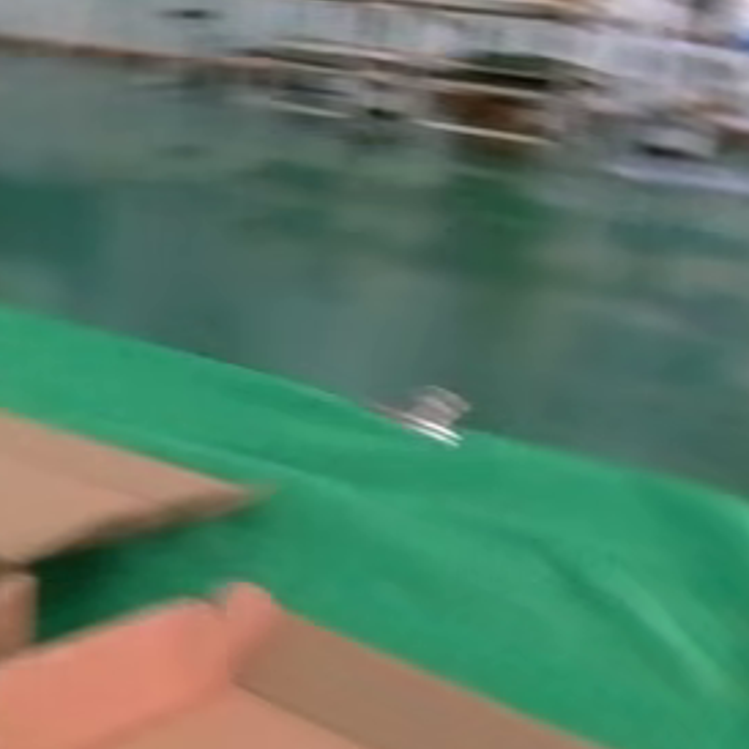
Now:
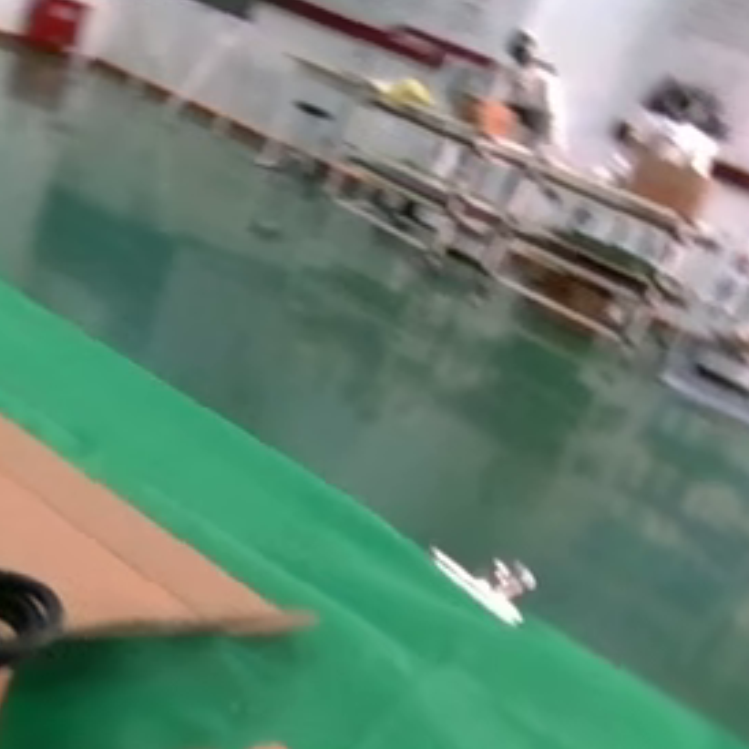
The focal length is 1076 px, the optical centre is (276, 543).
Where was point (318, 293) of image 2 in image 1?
[254, 195]
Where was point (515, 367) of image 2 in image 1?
[464, 205]
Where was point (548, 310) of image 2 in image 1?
[481, 139]
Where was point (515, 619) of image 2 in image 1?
[454, 438]
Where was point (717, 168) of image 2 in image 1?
out of view
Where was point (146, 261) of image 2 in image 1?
[81, 216]
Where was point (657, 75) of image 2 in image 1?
out of view
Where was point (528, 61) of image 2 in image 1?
out of view
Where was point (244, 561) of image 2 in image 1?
[206, 458]
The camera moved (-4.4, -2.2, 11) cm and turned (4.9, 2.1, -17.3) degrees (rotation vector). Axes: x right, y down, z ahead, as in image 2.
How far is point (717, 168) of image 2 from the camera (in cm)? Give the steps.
Same point in image 1: out of view, so can't triangulate
Depth ~ 478.4 cm
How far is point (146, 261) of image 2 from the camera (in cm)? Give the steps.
Same point in image 1: (81, 216)
Lens distortion: small
Without the rotation = (81, 216) rotated by (-4.9, -2.1, 17.3) degrees = (137, 264)
Shift in x = 137 - 146 = -9 px, too small to triangulate
Depth ~ 388.1 cm
